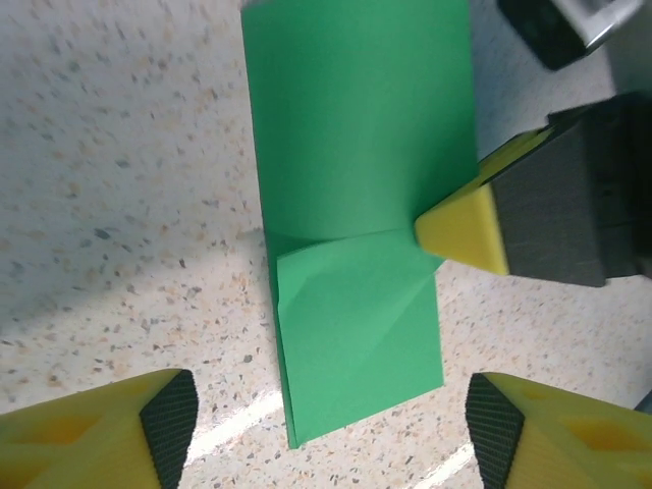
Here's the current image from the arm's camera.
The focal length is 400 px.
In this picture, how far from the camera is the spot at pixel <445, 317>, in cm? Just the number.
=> 22.2
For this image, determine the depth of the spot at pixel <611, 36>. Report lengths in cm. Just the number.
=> 13.9
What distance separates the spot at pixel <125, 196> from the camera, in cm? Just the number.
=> 14.3
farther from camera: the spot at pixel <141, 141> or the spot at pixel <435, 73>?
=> spot at pixel <435, 73>
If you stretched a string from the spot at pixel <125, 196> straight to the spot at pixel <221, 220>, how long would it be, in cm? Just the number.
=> 3.6
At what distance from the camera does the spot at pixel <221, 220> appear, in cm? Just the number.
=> 16.1
